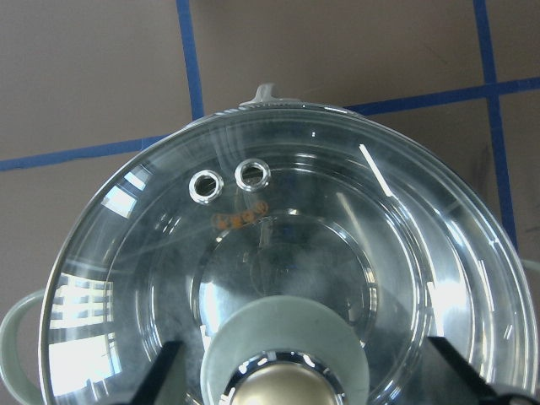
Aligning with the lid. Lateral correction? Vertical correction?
right 0.5 in / up 0.9 in
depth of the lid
approx. 10.6 in
